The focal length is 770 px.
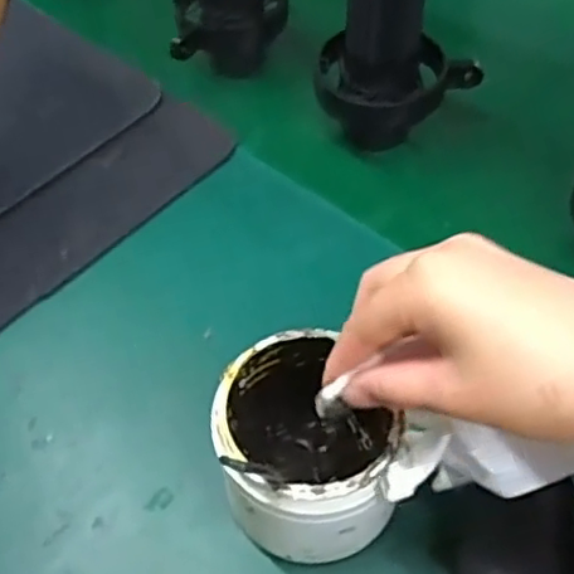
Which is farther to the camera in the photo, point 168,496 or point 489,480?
point 168,496

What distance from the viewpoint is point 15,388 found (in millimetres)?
489

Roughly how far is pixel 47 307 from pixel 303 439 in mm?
205

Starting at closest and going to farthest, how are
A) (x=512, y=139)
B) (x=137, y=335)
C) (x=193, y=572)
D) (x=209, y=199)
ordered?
(x=193, y=572)
(x=137, y=335)
(x=209, y=199)
(x=512, y=139)

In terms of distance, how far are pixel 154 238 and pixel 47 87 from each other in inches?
8.22

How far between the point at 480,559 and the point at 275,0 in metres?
0.475

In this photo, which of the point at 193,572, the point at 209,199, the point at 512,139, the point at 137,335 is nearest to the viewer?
the point at 193,572

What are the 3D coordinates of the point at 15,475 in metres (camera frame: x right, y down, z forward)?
(-0.163, 0.113, 0.459)

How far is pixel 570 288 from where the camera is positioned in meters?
0.286

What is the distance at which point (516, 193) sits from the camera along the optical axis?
0.613 meters

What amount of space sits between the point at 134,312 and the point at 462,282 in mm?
286

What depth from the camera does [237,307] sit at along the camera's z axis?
0.511 m

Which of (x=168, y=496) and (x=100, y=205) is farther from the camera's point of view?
(x=100, y=205)

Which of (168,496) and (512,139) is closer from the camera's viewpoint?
(168,496)

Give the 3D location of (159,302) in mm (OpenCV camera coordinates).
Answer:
(-87, 10, 516)

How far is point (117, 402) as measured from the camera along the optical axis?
0.480 meters

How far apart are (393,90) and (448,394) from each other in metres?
0.336

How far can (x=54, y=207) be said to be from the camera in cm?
58.7

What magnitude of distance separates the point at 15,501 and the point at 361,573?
203 millimetres

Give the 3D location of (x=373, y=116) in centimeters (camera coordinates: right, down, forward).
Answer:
(6.5, -13.0, 58.3)

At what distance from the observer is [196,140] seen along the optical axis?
0.612 m

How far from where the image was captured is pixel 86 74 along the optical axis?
26.10 inches

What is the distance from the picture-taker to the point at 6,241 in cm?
56.6
